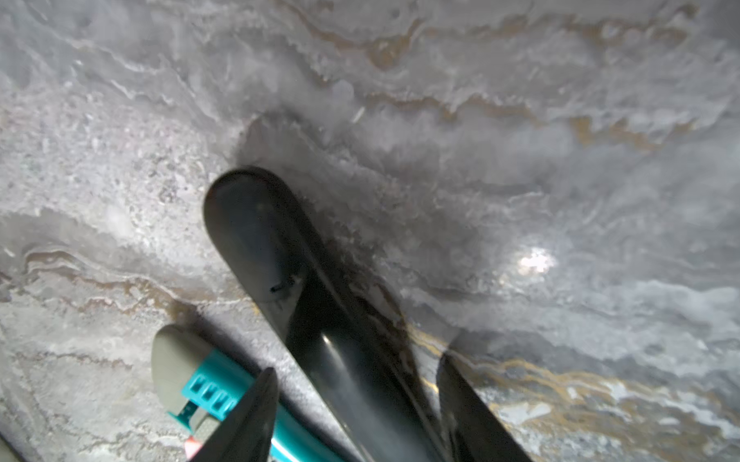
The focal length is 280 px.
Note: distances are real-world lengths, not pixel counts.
| direct distance pixel column 231, row 354–pixel column 559, row 365 | 10.8 cm |
| camera depth of pixel column 231, row 354 | 10.1 cm |
| pixel column 559, row 365 depth value | 8.2 cm |
